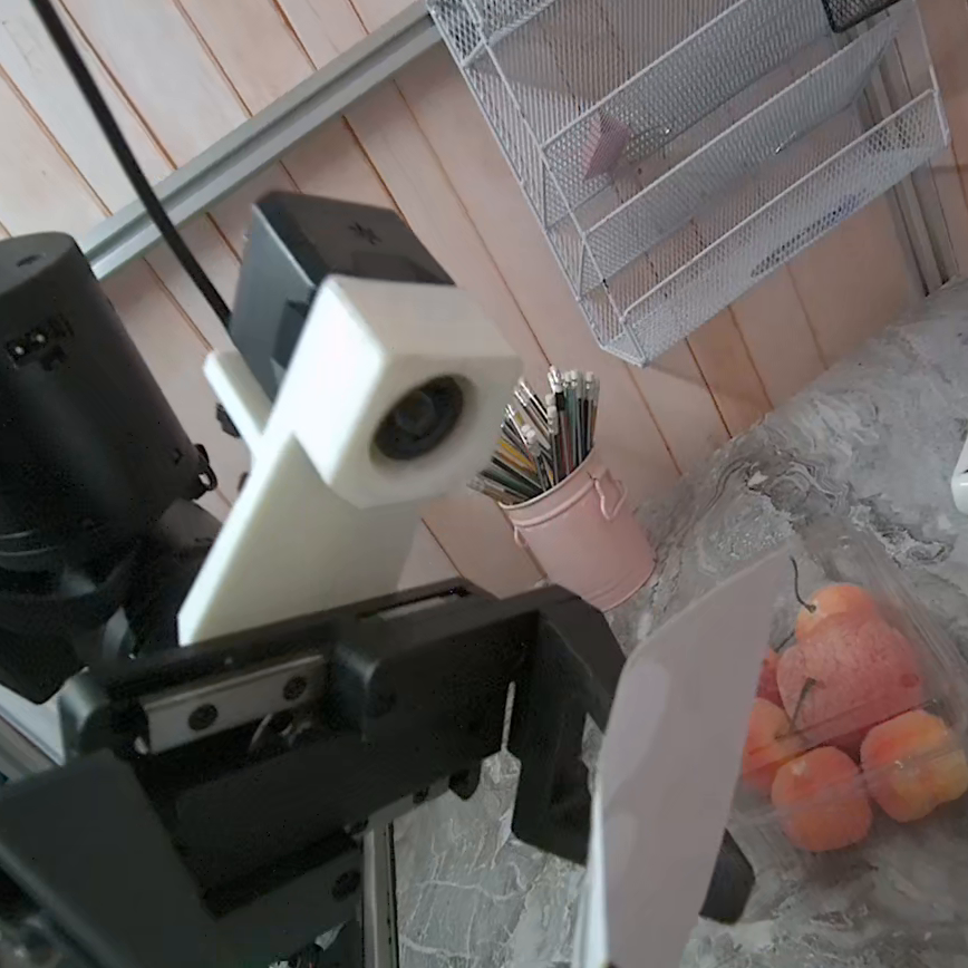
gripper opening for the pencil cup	8.7 cm
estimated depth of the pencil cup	60.8 cm
